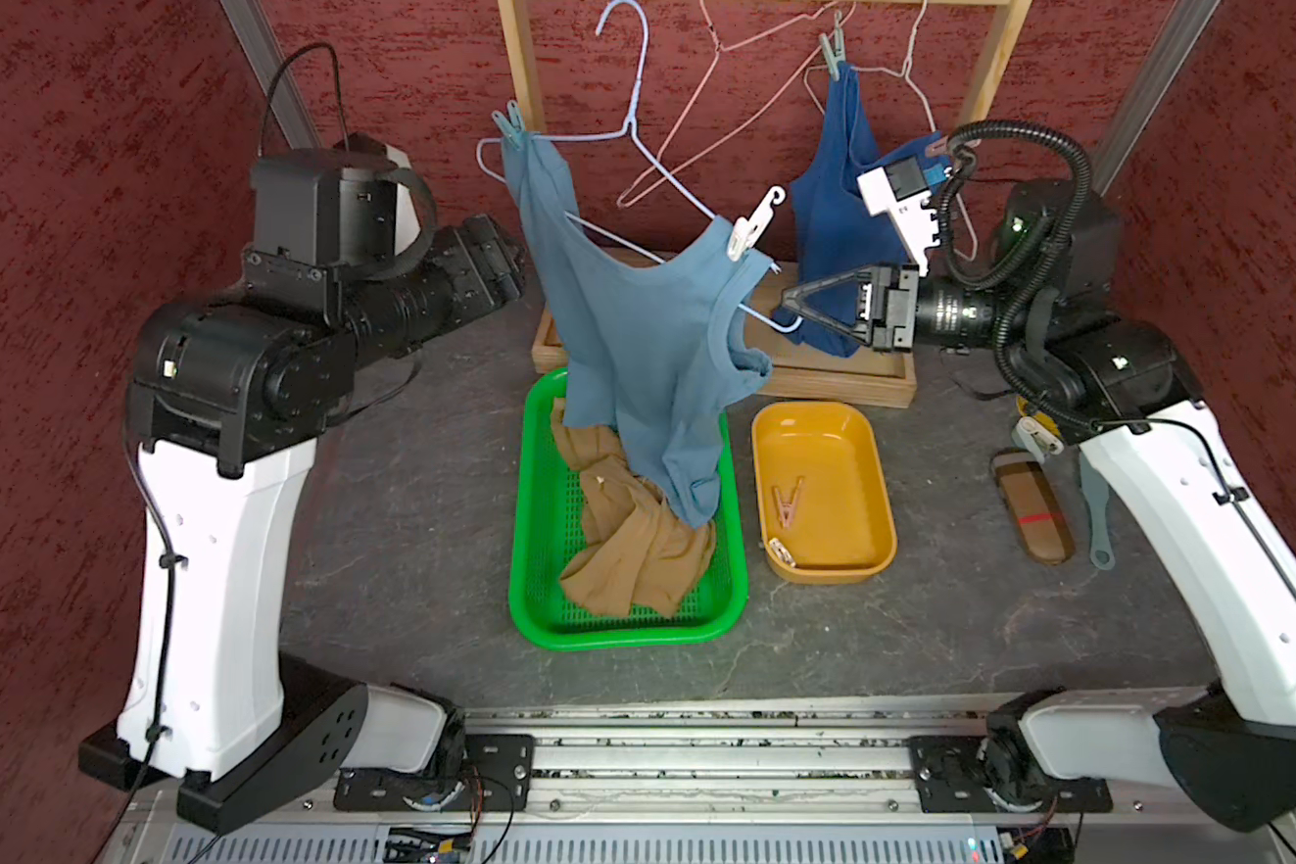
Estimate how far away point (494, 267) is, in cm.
52.0
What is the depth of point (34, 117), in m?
0.628
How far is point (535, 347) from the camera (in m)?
1.064
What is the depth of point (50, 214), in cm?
63.7
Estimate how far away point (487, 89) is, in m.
0.996
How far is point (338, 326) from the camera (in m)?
0.375
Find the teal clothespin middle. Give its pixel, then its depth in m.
(836, 59), 0.866 m
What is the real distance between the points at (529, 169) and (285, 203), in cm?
35.3
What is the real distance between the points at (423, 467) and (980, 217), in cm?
95.8
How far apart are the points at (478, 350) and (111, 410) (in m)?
0.490
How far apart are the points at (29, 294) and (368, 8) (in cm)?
51.4
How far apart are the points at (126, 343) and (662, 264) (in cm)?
56.0
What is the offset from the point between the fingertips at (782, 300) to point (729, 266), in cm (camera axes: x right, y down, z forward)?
-4.1, -3.0, 2.3
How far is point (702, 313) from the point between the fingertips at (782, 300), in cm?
8.7
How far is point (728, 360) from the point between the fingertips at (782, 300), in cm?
12.2
